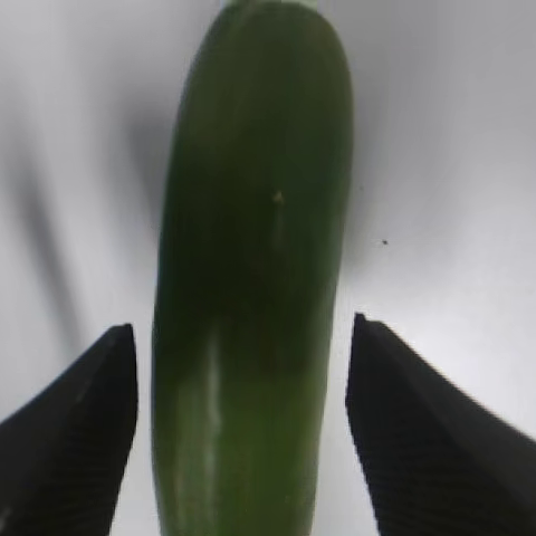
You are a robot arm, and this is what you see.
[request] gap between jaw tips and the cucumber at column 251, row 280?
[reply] 20 mm.
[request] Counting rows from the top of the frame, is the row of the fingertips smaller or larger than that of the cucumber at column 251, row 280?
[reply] Larger.
